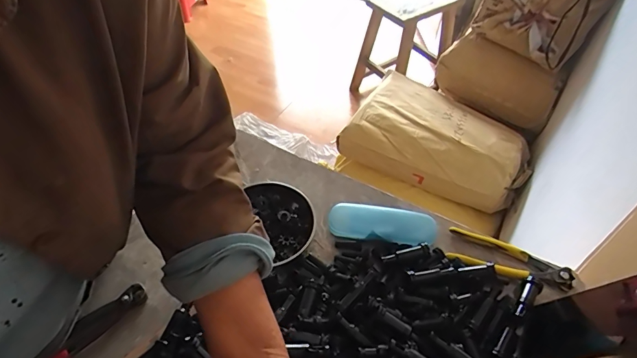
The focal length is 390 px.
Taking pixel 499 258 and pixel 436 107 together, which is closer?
pixel 499 258

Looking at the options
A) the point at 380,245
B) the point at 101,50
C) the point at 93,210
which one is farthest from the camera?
the point at 380,245

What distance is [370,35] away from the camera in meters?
2.001

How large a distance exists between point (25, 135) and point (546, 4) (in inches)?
60.29

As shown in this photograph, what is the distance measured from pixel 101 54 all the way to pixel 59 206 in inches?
3.74

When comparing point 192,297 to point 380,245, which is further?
point 380,245

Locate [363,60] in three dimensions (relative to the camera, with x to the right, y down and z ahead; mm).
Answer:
(246, -648, 2132)

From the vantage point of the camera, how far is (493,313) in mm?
478

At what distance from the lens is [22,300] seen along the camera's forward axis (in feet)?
0.863

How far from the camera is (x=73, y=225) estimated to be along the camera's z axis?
247 mm

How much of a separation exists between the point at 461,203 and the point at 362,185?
36.67 inches

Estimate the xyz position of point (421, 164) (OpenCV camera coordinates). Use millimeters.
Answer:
(359, -51, 1356)

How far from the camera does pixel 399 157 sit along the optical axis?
1.377 meters

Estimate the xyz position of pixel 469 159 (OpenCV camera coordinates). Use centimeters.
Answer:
(51.8, -6.7, 133.5)

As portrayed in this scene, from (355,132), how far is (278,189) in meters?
0.878

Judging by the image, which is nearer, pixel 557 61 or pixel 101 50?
pixel 101 50

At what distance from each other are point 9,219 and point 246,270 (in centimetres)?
16.6

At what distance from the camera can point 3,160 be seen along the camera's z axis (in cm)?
19.3

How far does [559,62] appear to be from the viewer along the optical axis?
137.9cm

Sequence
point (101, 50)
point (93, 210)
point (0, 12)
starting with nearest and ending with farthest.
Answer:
1. point (0, 12)
2. point (101, 50)
3. point (93, 210)

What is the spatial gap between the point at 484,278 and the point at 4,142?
500 millimetres

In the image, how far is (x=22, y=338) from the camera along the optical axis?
29.2cm

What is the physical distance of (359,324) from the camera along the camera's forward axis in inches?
17.89
